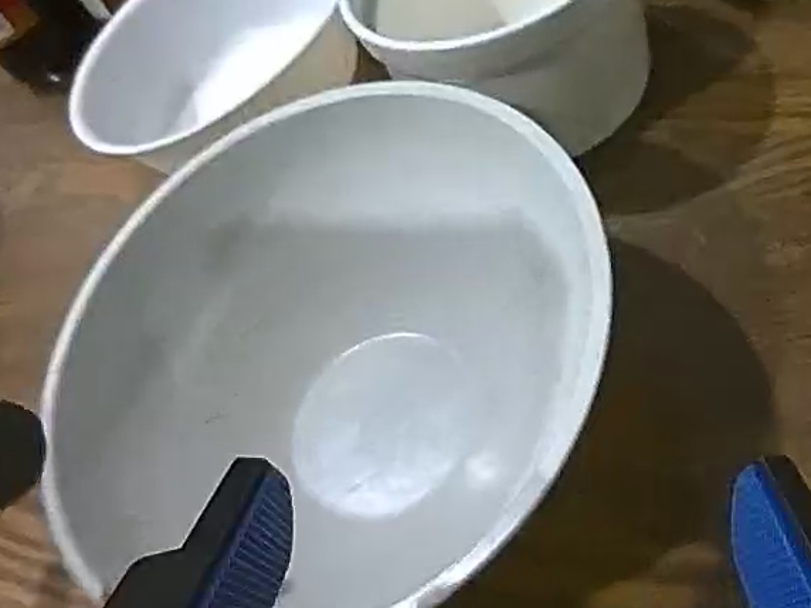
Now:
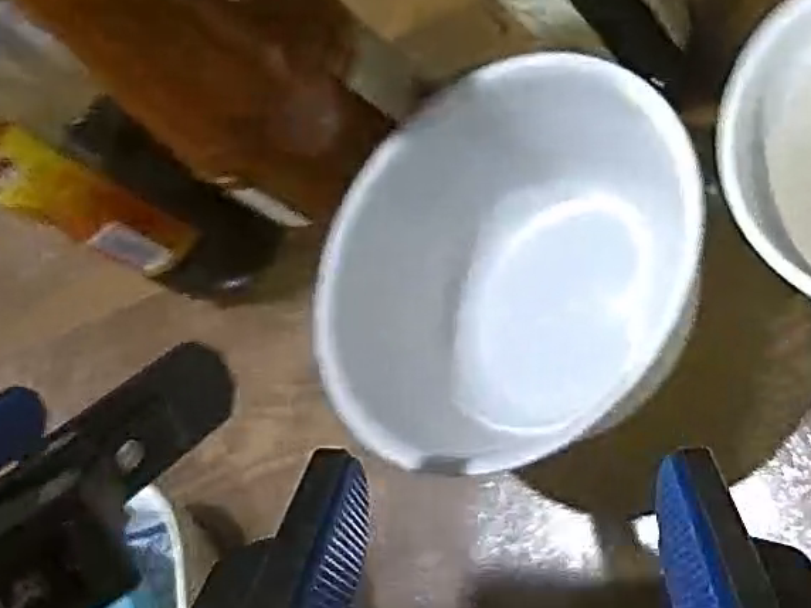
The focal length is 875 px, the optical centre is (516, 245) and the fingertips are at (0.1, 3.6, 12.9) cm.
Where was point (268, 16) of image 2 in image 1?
out of view
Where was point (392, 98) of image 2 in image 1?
out of view
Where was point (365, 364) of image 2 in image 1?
[103, 102]
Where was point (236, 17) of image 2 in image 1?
out of view
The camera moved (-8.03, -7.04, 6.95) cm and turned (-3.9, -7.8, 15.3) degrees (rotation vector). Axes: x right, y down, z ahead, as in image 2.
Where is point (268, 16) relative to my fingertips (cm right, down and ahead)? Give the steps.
Same point in image 1: out of view, so can't triangulate
Depth ≈ 24.0 cm
Right of the camera ≈ -7.2 cm
Down from the camera ≈ -6.6 cm
Offset = (right, down, depth) − fingertips = (-7.2, -6.6, 24.0) − (0.1, 3.6, 12.9) = (-7.3, -10.2, 11.1) cm
If I closed now, would that point be between the fingertips? no
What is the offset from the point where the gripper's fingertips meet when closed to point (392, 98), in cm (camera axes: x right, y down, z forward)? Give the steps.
Same point in image 1: out of view, so can't triangulate
Depth ≈ 27.7 cm
Right of the camera = (x − centre x) × depth ÷ focal length = (392 − 516) × 27.7 ÷ 875 = -3.9 cm
Down from the camera = (y − centre y) × depth ÷ focal length = (98 − 245) × 27.7 ÷ 875 = -4.7 cm
Offset = (right, down, depth) − fingertips = (-3.9, -4.7, 27.7) − (0.1, 3.6, 12.9) = (-4.0, -8.3, 14.8) cm
If I closed now, would that point be between the fingertips? no
